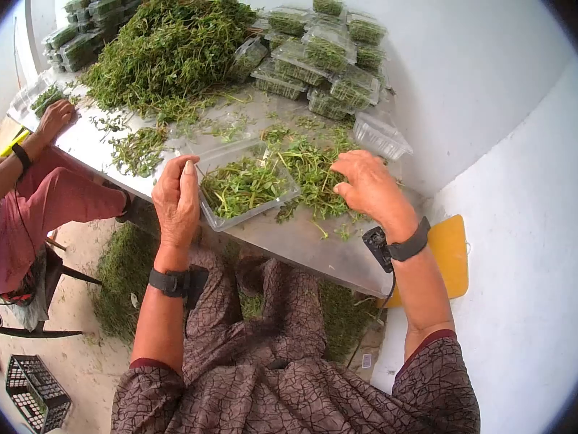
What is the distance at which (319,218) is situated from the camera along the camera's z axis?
35.4 centimetres

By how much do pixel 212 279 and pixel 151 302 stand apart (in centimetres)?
22.0

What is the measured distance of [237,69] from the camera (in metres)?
0.423

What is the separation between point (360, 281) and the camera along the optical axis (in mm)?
334

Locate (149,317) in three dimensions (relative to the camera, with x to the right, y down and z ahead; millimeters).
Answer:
(-178, 129, 223)

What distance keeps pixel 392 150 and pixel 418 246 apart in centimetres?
27.1

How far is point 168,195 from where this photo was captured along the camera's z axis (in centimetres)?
24.0

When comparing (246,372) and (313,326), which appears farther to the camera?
(313,326)

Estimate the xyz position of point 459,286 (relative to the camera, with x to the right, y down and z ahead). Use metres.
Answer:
(0.649, 0.259, 0.630)

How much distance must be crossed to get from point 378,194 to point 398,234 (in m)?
0.056

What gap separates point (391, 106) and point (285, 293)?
66.3 centimetres

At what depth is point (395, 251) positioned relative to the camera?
262 mm

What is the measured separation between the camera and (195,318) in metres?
0.405

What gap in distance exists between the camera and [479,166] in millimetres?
702

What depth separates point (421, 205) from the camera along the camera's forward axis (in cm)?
105.2

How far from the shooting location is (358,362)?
0.902 meters

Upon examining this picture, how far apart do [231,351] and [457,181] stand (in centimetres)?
114.1

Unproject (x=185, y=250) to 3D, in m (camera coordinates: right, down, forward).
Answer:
(-0.134, 0.044, 0.264)

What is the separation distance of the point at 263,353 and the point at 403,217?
314 mm

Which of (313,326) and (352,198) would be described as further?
(313,326)
